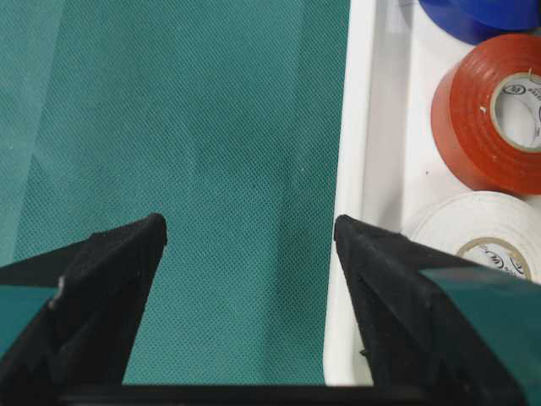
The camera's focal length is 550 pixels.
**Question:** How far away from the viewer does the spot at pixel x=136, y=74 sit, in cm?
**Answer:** 24.5

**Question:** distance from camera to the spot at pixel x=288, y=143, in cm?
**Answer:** 24.9

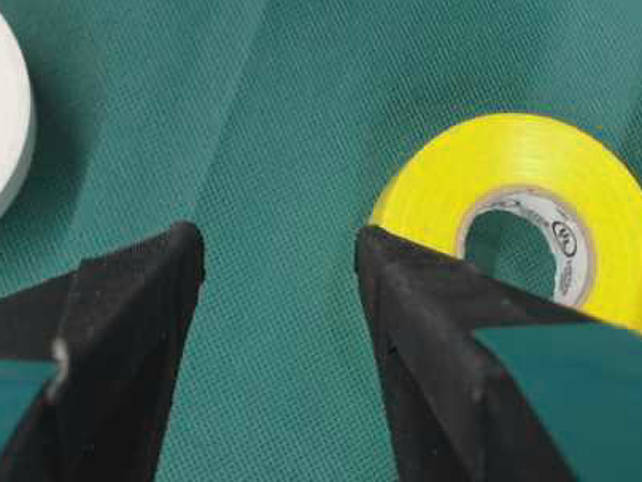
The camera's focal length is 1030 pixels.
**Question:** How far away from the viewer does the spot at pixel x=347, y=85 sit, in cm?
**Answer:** 27.4

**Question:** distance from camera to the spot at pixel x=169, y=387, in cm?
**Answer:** 13.4

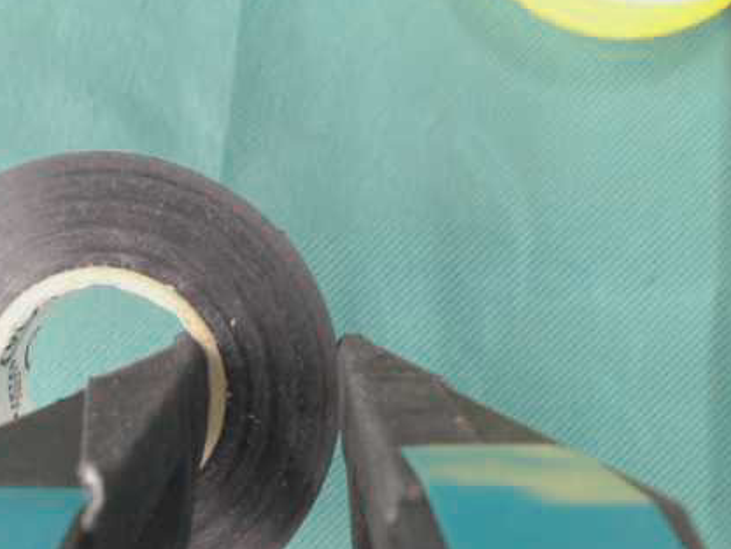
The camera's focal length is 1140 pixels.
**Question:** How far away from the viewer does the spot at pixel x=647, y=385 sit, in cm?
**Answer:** 24.3

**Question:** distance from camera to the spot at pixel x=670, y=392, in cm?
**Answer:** 24.3

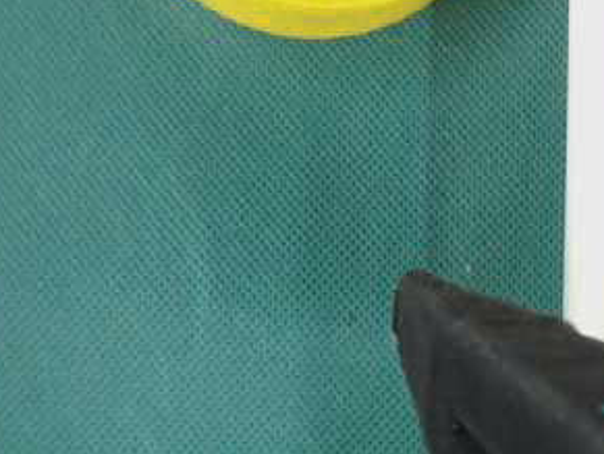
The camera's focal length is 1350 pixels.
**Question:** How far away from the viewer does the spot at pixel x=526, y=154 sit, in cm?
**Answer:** 25.6

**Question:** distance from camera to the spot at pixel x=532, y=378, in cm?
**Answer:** 11.3

